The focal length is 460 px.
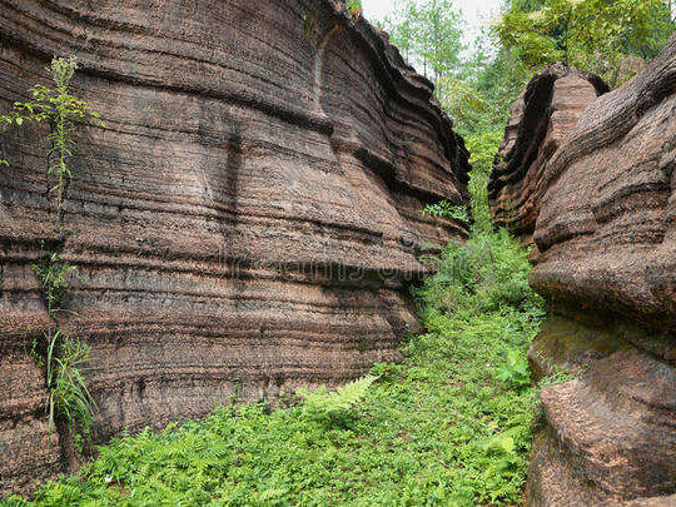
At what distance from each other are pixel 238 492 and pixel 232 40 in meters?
5.47

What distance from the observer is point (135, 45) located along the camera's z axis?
5444 millimetres

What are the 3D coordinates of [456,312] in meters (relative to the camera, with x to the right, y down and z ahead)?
(1.97, 0.98, 7.65)

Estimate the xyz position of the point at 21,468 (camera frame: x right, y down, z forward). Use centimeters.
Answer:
(-217, 148, 324)

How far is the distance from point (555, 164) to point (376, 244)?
9.64ft

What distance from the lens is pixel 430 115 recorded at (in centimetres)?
1270

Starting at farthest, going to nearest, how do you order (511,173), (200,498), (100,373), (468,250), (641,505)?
(511,173) > (468,250) > (100,373) > (200,498) > (641,505)

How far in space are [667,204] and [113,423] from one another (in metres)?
4.53

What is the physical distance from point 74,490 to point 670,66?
581 cm

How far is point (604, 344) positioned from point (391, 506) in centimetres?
210

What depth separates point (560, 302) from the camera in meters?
5.23

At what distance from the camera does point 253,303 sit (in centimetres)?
530

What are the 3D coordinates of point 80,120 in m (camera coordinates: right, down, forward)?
(-2.67, -1.38, 4.88)

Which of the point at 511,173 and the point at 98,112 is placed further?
the point at 511,173

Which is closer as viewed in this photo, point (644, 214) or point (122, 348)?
point (644, 214)

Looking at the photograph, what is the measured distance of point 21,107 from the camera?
442 cm

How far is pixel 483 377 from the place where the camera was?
17.3ft

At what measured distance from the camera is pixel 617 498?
2290 mm

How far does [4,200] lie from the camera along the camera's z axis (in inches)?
159

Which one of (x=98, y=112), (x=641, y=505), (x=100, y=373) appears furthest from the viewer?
(x=98, y=112)

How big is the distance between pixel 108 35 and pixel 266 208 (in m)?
2.60

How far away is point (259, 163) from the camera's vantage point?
6016mm

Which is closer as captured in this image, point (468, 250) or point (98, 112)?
point (98, 112)
